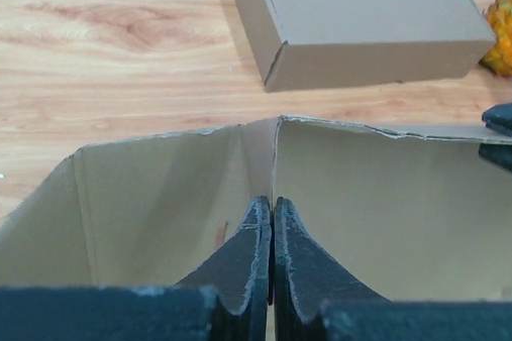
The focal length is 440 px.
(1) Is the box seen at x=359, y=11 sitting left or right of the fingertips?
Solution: Right
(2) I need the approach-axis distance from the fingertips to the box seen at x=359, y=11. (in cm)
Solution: 29.8 centimetres
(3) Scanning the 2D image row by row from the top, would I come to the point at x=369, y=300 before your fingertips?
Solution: No
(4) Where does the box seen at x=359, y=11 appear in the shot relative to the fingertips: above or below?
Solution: Above
